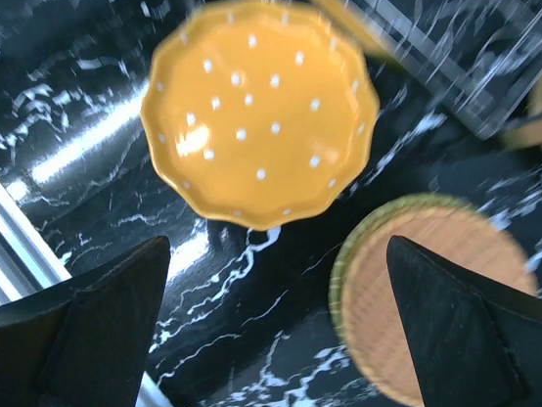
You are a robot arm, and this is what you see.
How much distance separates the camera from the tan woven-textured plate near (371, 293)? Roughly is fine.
around 34 centimetres
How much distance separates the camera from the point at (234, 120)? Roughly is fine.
around 33 centimetres
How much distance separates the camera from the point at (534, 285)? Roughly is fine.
around 38 centimetres
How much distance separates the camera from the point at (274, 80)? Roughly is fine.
around 33 centimetres
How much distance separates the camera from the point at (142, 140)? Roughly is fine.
around 35 centimetres
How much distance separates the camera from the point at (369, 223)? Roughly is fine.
around 34 centimetres
